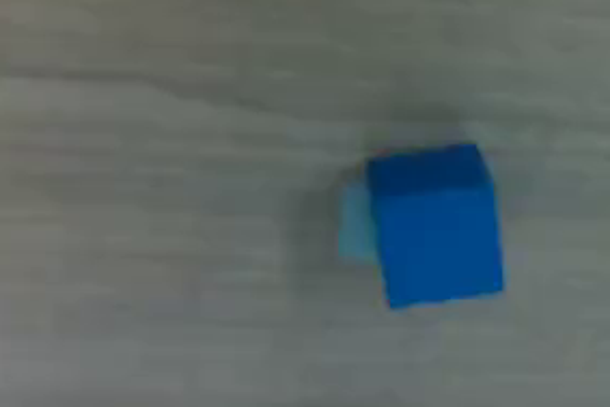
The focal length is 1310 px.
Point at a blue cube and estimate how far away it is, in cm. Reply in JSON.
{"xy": [432, 197], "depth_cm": 26.8}
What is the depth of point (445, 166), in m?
0.28
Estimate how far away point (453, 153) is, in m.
0.29
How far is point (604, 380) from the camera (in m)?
0.32
